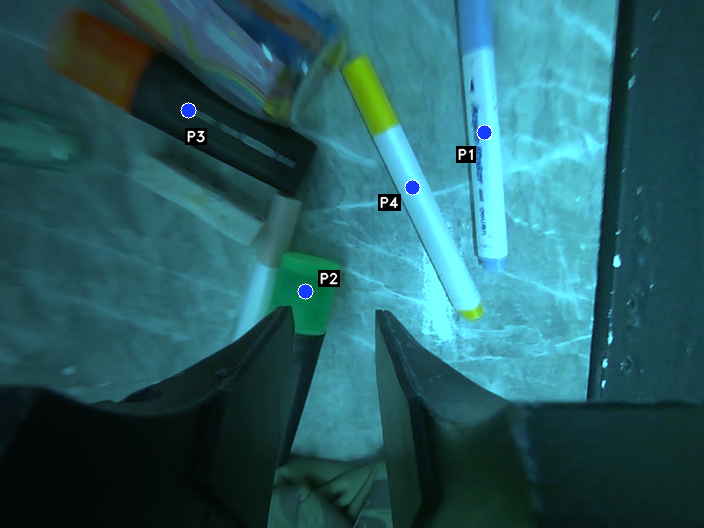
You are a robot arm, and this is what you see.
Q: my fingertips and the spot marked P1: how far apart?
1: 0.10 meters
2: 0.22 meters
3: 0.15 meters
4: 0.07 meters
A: 1
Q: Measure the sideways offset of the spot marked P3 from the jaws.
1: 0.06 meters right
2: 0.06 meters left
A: 2
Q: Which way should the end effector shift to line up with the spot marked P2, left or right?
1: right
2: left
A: 2
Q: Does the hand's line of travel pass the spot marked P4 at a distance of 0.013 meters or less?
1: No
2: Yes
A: 1
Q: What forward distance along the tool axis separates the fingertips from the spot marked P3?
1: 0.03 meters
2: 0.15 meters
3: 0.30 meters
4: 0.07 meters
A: 4
